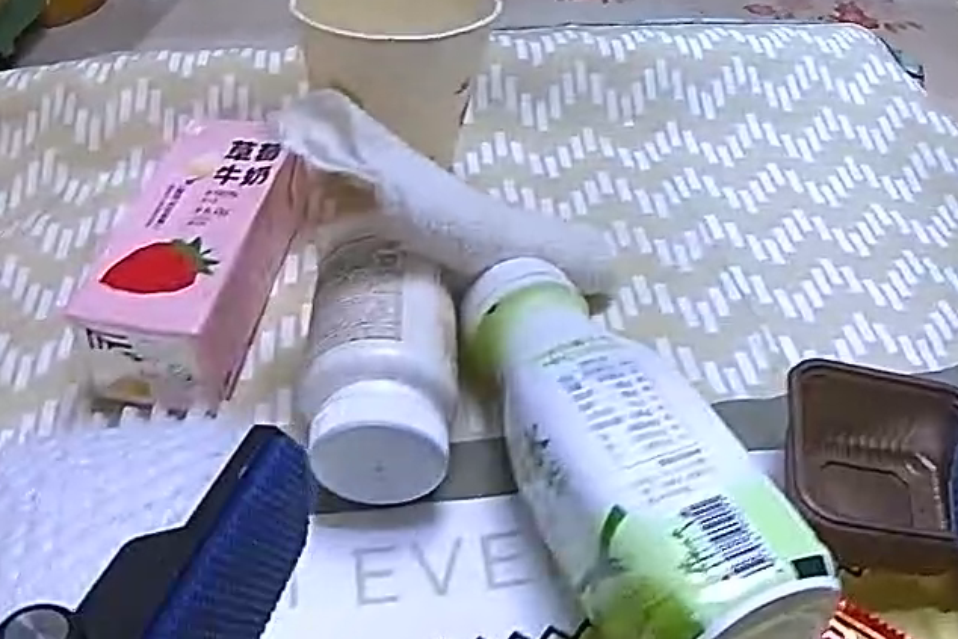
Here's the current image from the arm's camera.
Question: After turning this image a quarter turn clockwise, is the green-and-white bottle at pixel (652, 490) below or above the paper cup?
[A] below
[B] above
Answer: [A]

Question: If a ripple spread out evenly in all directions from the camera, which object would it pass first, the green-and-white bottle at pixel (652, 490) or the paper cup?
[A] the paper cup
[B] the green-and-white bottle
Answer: [B]

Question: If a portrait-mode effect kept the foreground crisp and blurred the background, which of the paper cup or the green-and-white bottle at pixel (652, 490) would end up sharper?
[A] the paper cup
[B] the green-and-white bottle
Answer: [B]

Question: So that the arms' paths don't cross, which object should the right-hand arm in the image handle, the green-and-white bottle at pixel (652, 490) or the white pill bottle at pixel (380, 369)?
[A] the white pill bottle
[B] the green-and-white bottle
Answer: [B]

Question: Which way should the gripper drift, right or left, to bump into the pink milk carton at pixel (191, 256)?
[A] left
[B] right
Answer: [A]

